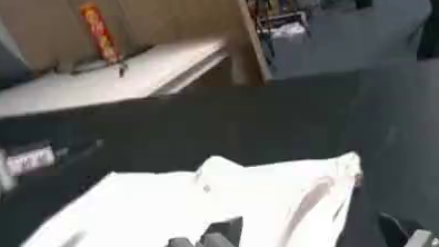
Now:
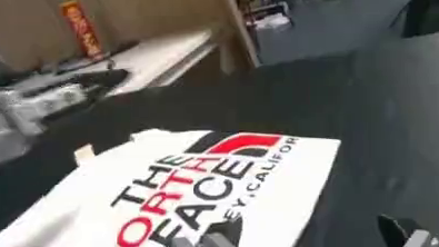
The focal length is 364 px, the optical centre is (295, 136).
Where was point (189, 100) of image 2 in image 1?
[195, 110]
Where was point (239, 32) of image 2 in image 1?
[251, 43]
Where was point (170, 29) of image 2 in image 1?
[185, 35]
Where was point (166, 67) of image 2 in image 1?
[175, 74]
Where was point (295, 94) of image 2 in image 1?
[299, 111]
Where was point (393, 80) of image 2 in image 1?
[400, 104]
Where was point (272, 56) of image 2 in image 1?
[286, 66]
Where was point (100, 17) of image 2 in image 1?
[118, 20]
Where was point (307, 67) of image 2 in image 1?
[314, 83]
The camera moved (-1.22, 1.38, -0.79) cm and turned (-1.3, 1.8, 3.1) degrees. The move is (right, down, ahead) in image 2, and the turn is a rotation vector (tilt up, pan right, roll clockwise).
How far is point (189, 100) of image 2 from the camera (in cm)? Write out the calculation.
In image 1: (195, 110)
Lens distortion: small
With the camera's turn undone = (195, 110) rotated by (1.3, -1.8, -3.1) degrees = (181, 107)
Disparity in x = 181 − 189 = -8 px, too small to triangulate
Estimated depth ≈ 63.1 cm
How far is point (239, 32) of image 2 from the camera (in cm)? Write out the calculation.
In image 1: (251, 43)
Lens distortion: small
With the camera's turn undone = (251, 43) rotated by (1.3, -1.8, -3.1) degrees = (234, 37)
Disparity in x = 234 − 239 = -5 px, too small to triangulate
Estimated depth ≈ 118.0 cm
